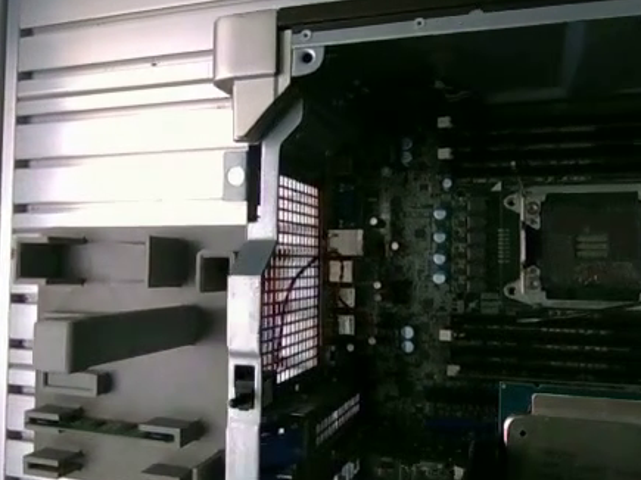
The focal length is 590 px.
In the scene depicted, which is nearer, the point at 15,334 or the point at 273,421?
the point at 273,421

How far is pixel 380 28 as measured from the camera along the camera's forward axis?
236mm

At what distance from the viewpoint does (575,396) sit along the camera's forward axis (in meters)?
0.159

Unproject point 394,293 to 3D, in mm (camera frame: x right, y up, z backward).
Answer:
(47, -34, -371)

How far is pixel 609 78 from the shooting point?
0.299 meters

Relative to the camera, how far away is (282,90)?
253mm

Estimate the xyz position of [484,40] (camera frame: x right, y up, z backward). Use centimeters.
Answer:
(6.7, 8.2, -23.7)

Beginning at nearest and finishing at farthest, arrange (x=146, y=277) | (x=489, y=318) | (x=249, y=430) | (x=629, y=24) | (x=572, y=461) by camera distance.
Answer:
(x=572, y=461) → (x=629, y=24) → (x=249, y=430) → (x=489, y=318) → (x=146, y=277)

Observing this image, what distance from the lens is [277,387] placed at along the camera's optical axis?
11.66 inches

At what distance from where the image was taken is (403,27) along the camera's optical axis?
0.762 feet

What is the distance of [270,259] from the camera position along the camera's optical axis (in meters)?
0.258

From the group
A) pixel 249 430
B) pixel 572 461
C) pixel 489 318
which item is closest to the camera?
pixel 572 461

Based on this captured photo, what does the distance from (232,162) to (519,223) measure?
0.588 ft

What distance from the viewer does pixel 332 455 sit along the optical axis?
1.055ft

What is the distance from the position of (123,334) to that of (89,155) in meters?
0.206

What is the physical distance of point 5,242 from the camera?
53.0 cm

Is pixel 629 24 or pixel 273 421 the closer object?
pixel 629 24

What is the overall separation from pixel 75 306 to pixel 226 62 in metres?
0.316

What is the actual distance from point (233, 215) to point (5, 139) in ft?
0.790

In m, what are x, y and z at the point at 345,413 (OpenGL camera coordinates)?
(0.015, -0.102, -0.342)

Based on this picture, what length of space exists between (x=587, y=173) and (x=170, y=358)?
1.065 ft

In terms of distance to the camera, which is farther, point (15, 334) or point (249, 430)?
point (15, 334)

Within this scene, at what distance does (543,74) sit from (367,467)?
25.8 cm
